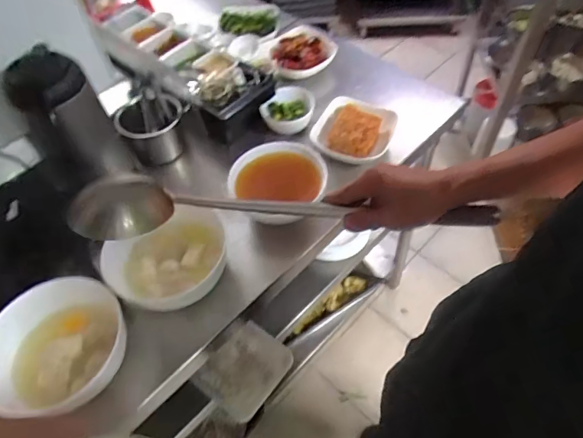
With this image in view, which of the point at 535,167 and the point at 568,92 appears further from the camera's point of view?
the point at 568,92

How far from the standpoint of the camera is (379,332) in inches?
58.47

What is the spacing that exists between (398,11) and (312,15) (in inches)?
20.10

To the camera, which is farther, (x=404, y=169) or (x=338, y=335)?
(x=338, y=335)

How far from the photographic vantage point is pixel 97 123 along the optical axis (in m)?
0.74

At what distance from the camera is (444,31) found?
2.38 meters

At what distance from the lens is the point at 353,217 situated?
0.50 metres

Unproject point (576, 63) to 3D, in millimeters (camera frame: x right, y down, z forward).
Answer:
(960, -524, 1416)

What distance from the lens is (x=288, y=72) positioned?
94.3 centimetres

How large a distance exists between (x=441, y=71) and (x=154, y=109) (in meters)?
1.82

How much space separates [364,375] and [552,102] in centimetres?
114.4

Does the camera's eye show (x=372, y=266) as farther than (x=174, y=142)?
Yes

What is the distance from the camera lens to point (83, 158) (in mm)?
776

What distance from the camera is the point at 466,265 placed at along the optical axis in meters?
1.56

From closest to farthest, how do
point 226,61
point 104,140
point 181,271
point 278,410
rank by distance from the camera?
point 181,271, point 104,140, point 226,61, point 278,410

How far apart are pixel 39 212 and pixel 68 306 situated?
0.25 meters

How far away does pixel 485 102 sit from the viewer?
165.2cm

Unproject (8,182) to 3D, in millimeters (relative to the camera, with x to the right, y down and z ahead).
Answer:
(-494, -63, 773)

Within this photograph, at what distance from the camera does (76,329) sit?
61.9cm

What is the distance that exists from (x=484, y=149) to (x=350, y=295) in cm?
77.4

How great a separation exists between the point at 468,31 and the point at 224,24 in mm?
1796

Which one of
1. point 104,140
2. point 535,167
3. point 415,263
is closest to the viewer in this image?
point 535,167

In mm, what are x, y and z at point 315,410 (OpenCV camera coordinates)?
(78, 615, 1370)
